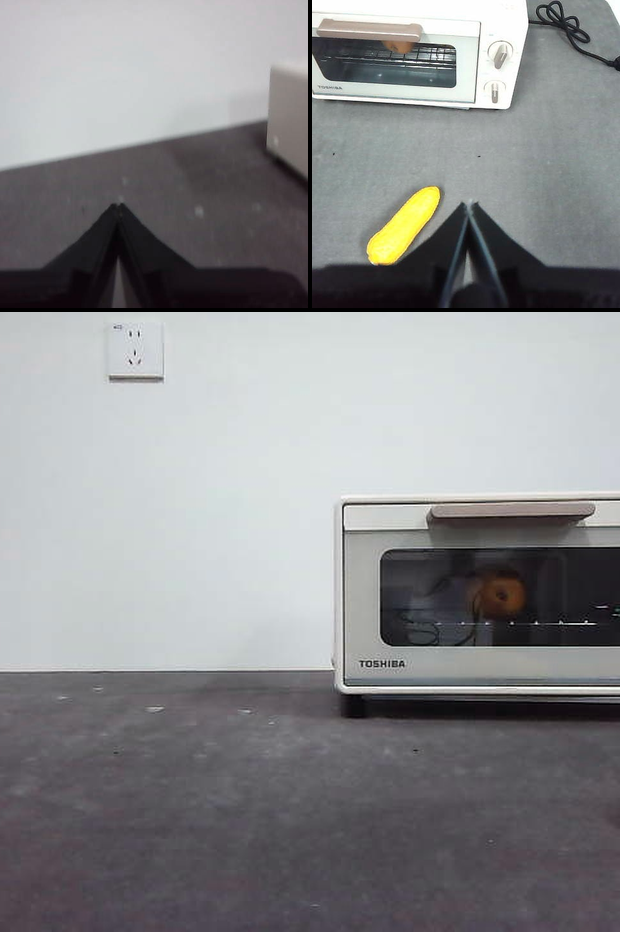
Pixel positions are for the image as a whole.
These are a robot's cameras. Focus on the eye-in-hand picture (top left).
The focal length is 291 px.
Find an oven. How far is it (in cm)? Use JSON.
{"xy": [294, 123], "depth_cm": 48.5}
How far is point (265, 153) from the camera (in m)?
0.63
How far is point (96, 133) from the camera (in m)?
0.78
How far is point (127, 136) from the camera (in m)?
0.80
